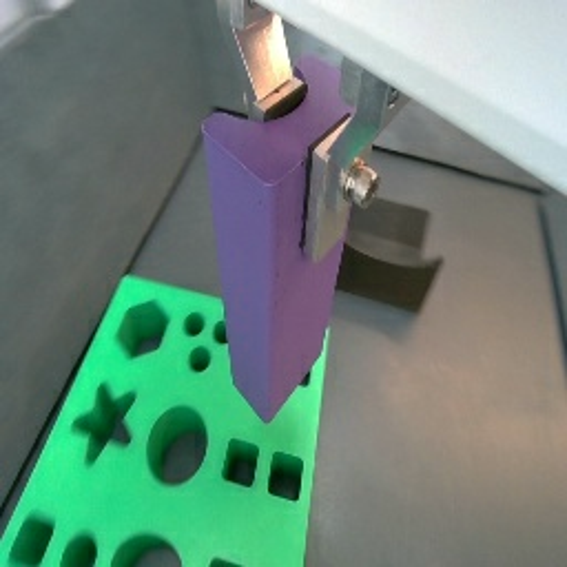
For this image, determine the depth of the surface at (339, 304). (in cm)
43.3 centimeters

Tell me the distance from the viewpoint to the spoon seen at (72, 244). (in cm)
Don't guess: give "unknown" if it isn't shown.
unknown

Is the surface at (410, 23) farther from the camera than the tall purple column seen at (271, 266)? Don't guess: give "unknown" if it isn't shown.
no

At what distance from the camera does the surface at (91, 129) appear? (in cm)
39.7 centimeters

